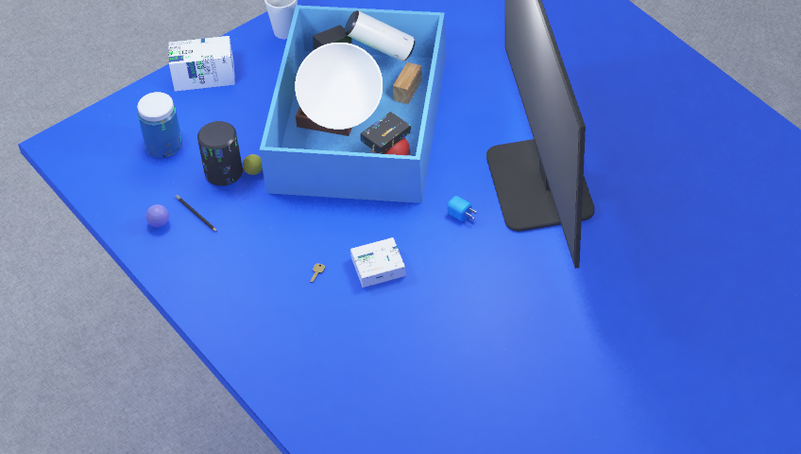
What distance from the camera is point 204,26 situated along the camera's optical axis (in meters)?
4.993

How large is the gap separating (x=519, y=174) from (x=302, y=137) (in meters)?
0.436

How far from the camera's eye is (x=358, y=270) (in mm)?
3146

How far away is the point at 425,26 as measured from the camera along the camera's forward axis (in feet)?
11.382

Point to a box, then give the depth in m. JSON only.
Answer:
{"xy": [378, 262], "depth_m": 3.152}

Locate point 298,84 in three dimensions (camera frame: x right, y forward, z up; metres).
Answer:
(-0.193, 3.305, 0.271)

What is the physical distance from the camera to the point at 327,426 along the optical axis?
295.6cm

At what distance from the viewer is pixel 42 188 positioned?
460.6cm

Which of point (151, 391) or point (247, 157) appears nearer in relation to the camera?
point (247, 157)

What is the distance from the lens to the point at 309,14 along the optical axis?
348.5cm

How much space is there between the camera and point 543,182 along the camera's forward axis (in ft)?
10.759

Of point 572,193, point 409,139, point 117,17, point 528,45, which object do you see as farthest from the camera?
point 117,17

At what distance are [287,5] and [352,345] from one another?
2.824 ft

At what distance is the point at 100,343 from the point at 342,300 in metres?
1.296

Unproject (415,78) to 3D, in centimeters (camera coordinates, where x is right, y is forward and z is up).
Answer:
(2.9, 344.1, 29.5)

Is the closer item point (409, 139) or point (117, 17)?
point (409, 139)

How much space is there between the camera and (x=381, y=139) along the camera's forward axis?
10.672ft

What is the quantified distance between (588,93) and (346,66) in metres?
0.492
